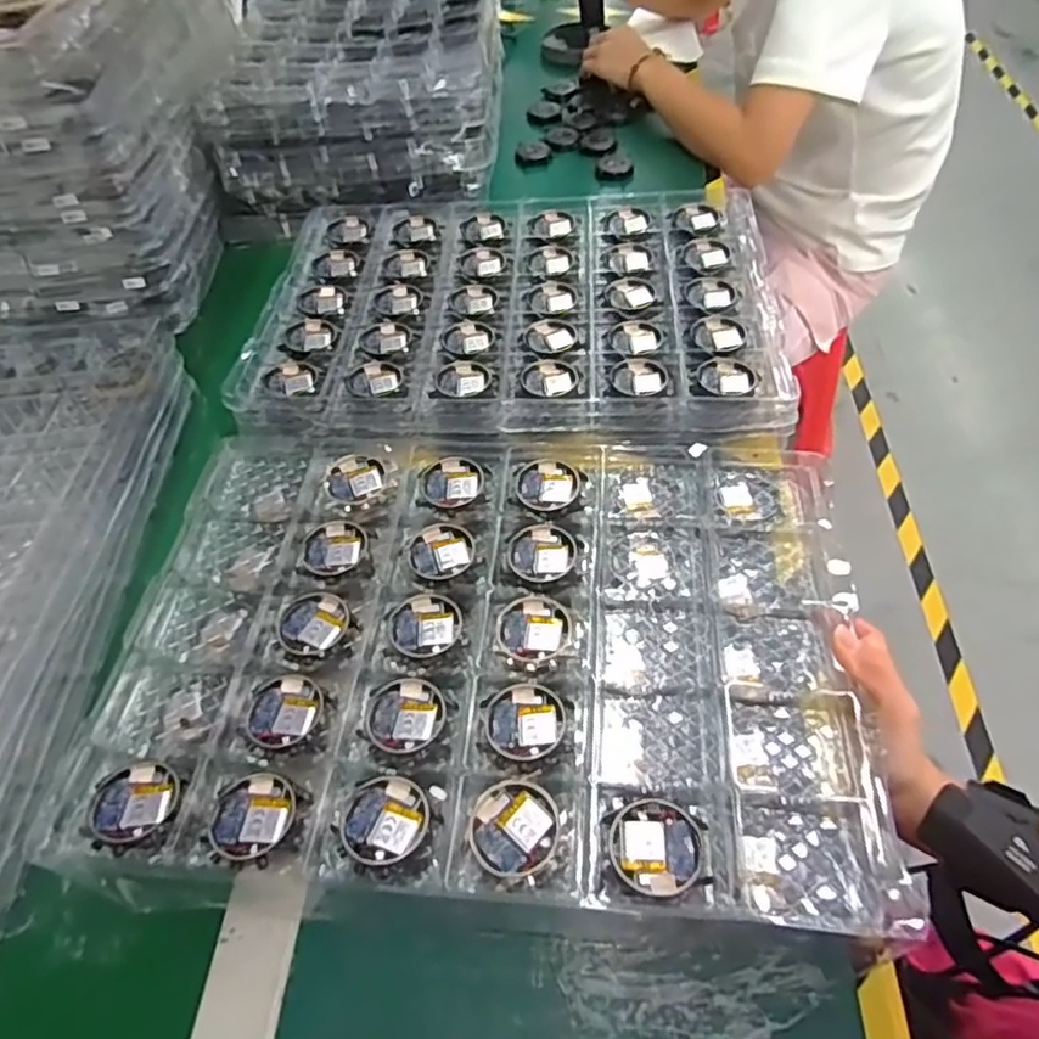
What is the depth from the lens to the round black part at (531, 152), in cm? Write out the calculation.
Opposite edges: (514, 154), (552, 154)
Actual span parallel to the image plane ≈ 4.8 cm
Apparent span = 552 - 514 = 38 px
Focal length ≈ 740 px
Distance from the camera = focal length × actual span / apparent span = 740 × 4.8 / 38 = 93.5 cm
